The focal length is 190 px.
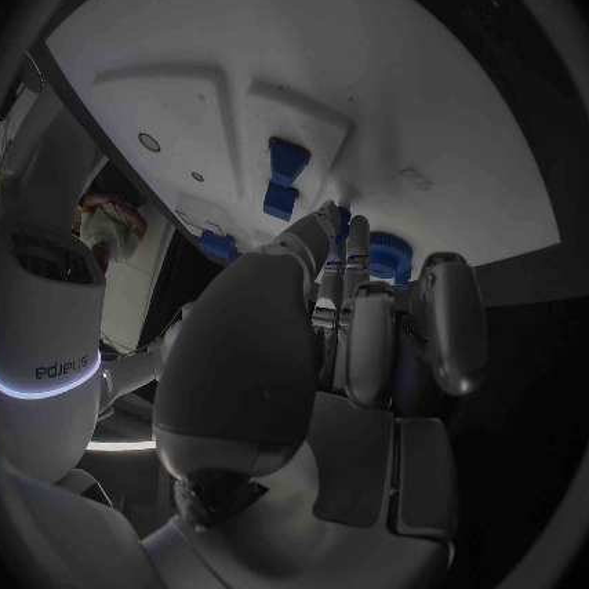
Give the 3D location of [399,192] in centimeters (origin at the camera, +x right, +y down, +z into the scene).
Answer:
(6.9, -5.3, 10.6)

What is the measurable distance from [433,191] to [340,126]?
69 millimetres

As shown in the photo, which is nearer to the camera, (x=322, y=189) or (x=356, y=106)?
(x=356, y=106)

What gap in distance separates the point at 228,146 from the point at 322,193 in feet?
0.24

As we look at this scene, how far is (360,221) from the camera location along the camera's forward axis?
5.34 inches

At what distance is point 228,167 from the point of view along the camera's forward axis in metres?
0.13

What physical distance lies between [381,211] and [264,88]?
10.7 cm

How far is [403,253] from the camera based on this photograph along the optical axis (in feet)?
0.50

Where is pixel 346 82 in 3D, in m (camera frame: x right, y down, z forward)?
(0.022, -0.072, 0.058)

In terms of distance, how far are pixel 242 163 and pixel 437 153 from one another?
0.13 metres

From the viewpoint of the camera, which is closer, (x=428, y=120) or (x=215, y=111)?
(x=428, y=120)

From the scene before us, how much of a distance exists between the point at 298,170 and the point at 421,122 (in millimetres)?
66

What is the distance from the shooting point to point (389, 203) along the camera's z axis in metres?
0.12

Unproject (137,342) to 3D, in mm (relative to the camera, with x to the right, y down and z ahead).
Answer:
(-1352, 352, 1285)

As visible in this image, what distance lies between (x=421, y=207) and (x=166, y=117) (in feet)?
0.59

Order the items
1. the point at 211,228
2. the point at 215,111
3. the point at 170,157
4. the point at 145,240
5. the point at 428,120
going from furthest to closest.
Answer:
the point at 145,240, the point at 211,228, the point at 170,157, the point at 215,111, the point at 428,120

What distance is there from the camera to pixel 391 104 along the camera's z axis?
5.9 cm

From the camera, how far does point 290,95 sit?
70 millimetres

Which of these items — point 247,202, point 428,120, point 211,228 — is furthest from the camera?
point 211,228

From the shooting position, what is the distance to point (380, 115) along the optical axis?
0.218 feet

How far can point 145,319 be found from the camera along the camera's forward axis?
1.34m

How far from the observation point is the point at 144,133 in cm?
9.9
